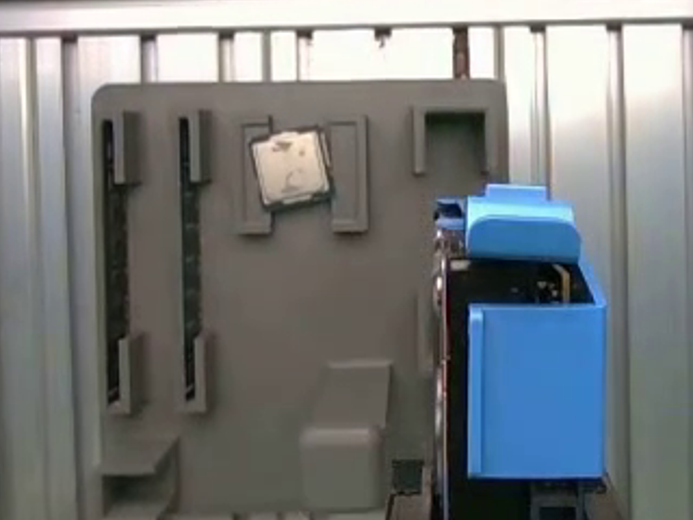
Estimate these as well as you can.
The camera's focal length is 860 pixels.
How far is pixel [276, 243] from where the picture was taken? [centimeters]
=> 43.9 cm
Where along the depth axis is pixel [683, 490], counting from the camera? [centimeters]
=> 44.5 cm
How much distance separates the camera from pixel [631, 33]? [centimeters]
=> 42.1 cm
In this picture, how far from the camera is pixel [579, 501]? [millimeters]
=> 127 mm
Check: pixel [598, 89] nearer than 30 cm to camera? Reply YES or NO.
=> NO
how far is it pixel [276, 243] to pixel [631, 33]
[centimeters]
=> 21.2 cm
